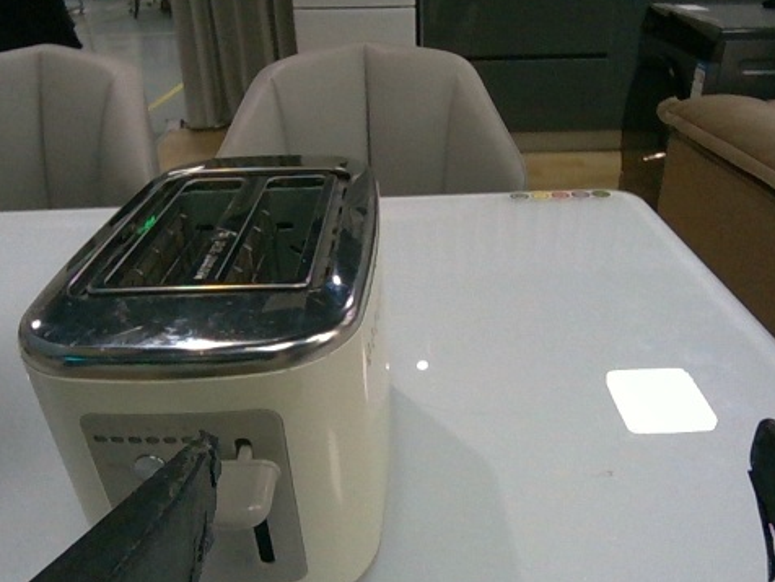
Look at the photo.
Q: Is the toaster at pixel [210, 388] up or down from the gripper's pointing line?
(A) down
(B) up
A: (A) down
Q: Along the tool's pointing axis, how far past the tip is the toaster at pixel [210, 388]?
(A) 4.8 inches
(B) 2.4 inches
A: (A) 4.8 inches
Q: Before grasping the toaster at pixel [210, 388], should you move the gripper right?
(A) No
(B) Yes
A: (A) No
